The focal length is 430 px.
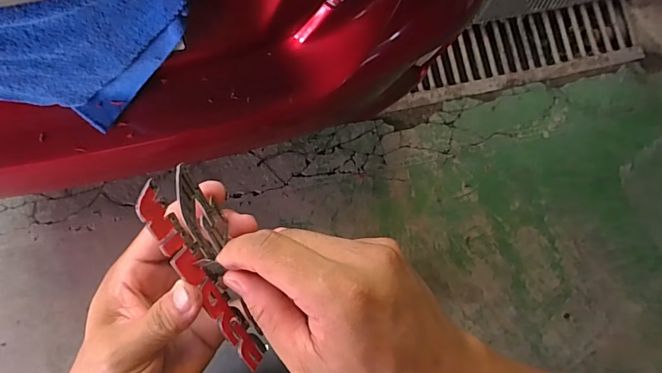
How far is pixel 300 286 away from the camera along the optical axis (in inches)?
7.48

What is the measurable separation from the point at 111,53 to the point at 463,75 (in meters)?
1.361

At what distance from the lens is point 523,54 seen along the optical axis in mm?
1784

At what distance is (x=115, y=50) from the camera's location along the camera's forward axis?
633mm

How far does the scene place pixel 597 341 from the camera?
154.8 centimetres

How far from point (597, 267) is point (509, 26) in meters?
0.939

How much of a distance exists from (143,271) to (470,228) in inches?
54.64

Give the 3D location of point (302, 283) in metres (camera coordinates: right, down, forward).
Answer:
(-0.013, 0.044, 0.189)

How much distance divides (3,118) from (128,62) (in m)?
0.772

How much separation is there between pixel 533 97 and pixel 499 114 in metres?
0.160

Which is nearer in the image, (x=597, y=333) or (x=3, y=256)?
(x=3, y=256)

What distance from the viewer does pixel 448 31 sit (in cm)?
94.9

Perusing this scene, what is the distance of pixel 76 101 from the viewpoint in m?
0.706

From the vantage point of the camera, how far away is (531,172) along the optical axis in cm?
163.0

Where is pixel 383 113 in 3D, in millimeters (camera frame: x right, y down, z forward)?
(180, -256, 1602)

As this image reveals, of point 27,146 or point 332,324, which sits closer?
point 332,324

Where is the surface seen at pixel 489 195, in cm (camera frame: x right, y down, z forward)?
(53.0, 3.7, 154.1)

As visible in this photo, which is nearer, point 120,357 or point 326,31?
point 120,357

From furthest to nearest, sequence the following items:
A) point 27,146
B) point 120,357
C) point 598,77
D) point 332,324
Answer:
point 598,77
point 27,146
point 120,357
point 332,324

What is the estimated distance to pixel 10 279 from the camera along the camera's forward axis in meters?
1.242

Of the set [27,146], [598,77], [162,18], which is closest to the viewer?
[162,18]

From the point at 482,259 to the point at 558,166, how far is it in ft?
1.512

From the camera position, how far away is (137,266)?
247mm
